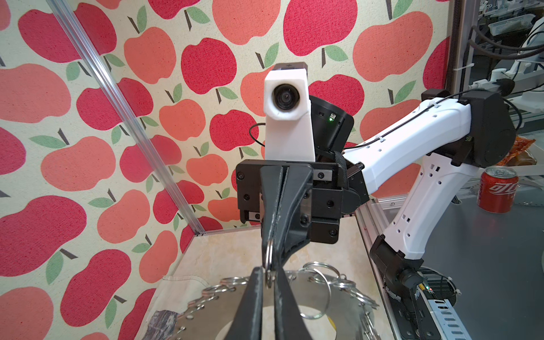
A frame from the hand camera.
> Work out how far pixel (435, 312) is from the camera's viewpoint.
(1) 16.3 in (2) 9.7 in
1
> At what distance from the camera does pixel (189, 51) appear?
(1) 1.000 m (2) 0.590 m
2
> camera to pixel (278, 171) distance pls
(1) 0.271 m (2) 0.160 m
2
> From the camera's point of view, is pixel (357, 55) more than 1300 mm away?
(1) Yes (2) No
2
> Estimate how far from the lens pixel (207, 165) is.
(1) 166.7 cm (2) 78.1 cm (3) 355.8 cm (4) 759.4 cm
2
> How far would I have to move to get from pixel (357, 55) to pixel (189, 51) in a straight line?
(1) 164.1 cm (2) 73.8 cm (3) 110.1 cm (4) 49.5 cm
4
